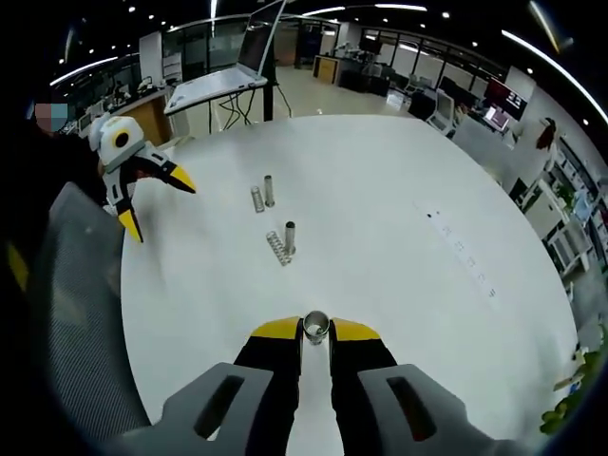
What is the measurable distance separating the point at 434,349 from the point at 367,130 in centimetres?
61.5

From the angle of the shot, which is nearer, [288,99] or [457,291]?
[457,291]

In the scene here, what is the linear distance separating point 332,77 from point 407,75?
236.5 centimetres

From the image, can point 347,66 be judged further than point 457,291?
Yes

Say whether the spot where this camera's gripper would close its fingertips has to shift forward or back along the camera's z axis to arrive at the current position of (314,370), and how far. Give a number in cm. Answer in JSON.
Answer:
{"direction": "forward", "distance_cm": 6.6}

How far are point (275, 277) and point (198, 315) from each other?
117mm

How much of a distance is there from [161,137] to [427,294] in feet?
7.79

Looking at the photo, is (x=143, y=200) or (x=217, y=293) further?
(x=143, y=200)

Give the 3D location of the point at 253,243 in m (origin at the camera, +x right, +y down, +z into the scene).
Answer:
(-0.086, 0.017, 0.286)

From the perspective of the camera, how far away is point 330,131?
21.05 inches

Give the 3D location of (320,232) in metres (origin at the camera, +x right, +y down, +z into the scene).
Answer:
(0.013, 0.000, 0.312)

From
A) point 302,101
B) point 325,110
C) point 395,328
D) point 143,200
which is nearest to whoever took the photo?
point 395,328

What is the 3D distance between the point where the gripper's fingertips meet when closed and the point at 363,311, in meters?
0.14

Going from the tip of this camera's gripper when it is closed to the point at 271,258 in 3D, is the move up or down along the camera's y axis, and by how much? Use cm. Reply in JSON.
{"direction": "up", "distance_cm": 2.4}

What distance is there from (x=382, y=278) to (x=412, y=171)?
33.6cm

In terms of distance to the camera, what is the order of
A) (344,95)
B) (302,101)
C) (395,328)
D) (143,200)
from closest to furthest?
(395,328) → (143,200) → (302,101) → (344,95)

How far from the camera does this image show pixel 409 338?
0.722ft

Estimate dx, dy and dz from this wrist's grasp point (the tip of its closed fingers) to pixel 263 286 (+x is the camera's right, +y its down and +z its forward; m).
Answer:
(-0.067, 0.009, 0.124)

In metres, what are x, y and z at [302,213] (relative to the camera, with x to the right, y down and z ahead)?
(-0.016, -0.031, 0.331)

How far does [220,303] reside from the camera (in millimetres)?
227

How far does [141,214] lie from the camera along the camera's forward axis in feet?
0.96

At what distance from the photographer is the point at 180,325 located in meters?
0.20

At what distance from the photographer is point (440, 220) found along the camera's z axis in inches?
14.30

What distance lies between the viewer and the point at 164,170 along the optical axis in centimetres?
21.8

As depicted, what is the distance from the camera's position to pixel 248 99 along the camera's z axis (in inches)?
110.15

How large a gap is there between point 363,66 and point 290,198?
17.780 feet

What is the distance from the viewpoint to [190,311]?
213 millimetres
